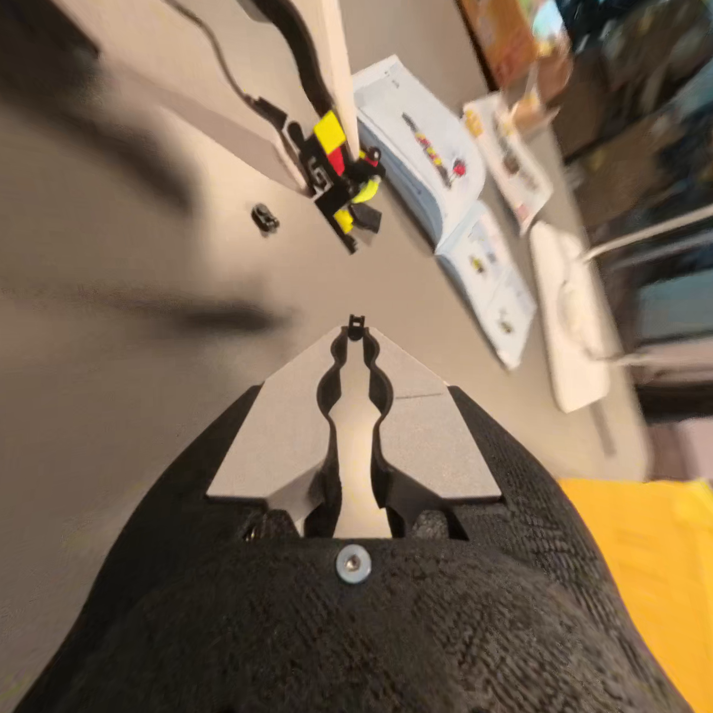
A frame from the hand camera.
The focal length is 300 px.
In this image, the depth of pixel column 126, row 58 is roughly seven centimetres.
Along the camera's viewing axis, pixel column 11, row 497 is nine centimetres out.
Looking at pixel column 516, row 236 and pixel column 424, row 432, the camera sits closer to pixel column 424, row 432.
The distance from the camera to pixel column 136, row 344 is twelve centimetres.
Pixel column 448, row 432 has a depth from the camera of eight centimetres.
